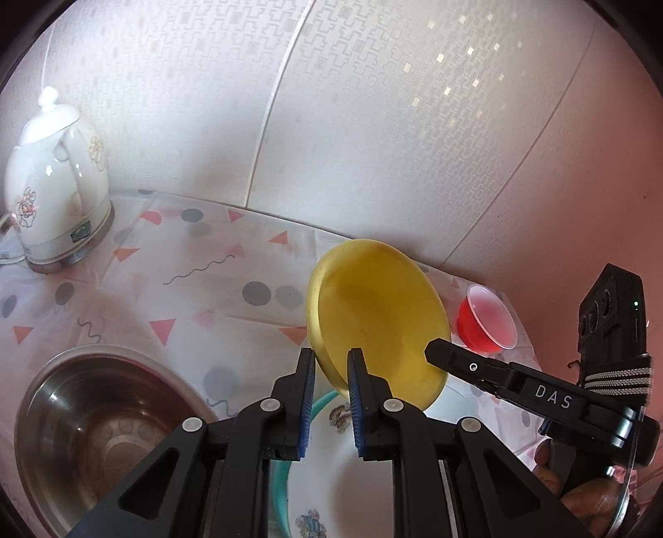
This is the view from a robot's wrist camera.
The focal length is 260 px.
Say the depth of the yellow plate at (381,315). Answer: approximately 7.5 inches
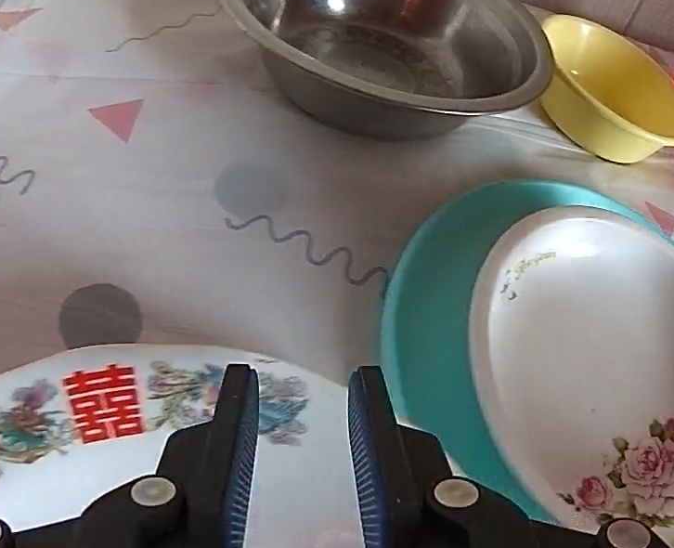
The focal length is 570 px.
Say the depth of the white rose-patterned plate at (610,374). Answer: approximately 8.5 inches
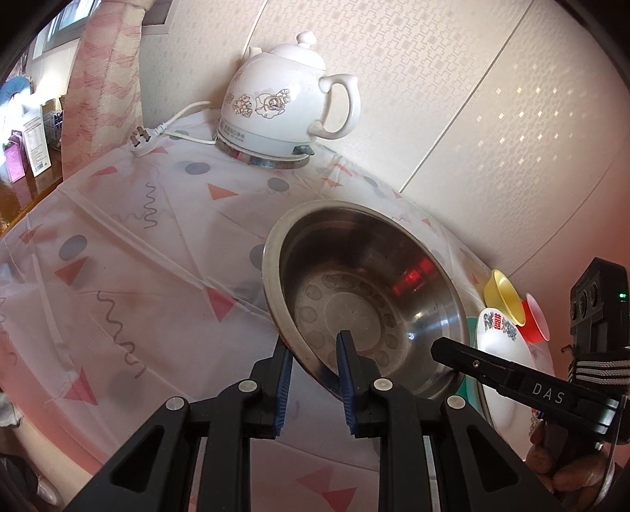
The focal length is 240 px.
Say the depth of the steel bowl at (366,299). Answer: approximately 8.2 inches
